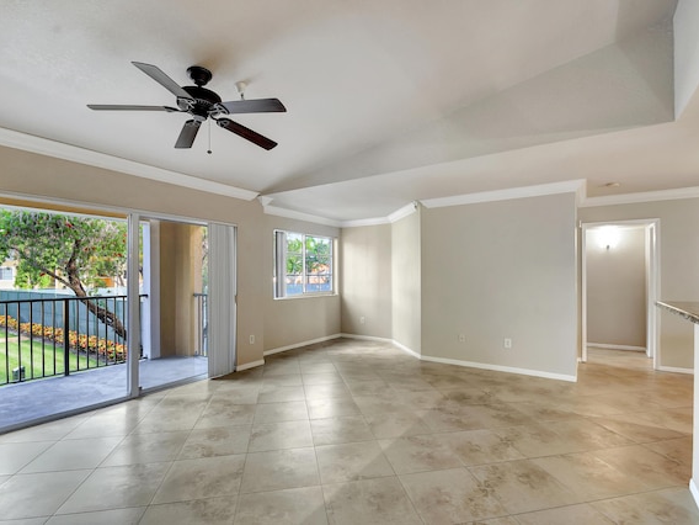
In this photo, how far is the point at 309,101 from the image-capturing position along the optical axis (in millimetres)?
3134

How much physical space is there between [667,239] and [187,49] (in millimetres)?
6347

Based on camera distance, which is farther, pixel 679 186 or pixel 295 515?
pixel 679 186

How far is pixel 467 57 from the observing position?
277 cm

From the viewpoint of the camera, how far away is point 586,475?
2.34 metres

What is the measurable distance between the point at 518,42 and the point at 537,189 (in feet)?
7.44

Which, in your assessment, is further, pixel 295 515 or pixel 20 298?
pixel 20 298

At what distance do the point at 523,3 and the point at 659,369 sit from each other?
5.36 m

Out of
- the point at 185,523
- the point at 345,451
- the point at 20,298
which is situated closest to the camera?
the point at 185,523

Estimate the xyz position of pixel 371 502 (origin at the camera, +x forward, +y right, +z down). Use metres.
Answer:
(2.08, 0.13, 1.48)

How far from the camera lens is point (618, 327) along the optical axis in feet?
20.9

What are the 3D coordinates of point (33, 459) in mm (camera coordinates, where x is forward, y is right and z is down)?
(2584, -2393, 1490)

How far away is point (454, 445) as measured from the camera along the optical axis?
2.74 meters

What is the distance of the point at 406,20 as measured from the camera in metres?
2.35

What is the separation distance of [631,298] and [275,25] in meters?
7.43

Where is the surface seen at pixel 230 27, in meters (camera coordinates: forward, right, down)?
(2.22, -0.77, -1.53)

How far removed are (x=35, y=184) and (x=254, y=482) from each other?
318cm

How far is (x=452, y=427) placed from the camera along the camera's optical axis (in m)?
3.06

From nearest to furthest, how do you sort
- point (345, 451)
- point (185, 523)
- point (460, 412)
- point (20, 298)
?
point (185, 523), point (345, 451), point (460, 412), point (20, 298)

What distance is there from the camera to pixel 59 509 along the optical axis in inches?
80.0

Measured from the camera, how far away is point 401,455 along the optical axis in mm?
2602

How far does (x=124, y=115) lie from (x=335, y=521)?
11.5ft

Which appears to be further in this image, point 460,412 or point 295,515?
point 460,412
